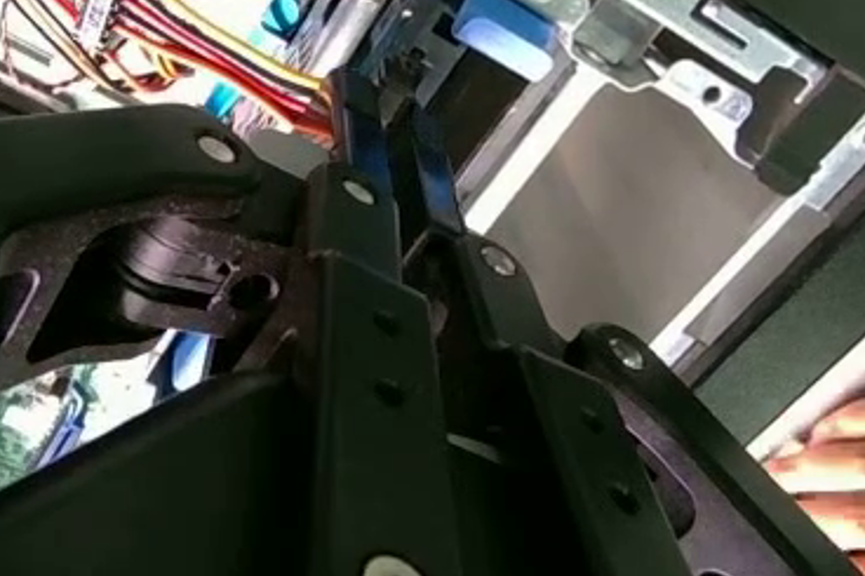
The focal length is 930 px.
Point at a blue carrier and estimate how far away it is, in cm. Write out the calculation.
Position in the image: (504, 24)
Edges: (461, 5), (551, 55)
Size in the image = sqrt((551 - 461)^2 + (55 - 5)^2) = 103 px
Physical size: about 1.7 cm
Depth = focal length * physical size / size in the image = 930 * 1.7 / 103 = 15.3 cm
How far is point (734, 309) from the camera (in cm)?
16.8
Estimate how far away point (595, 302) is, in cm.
23.9
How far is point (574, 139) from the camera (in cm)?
29.3
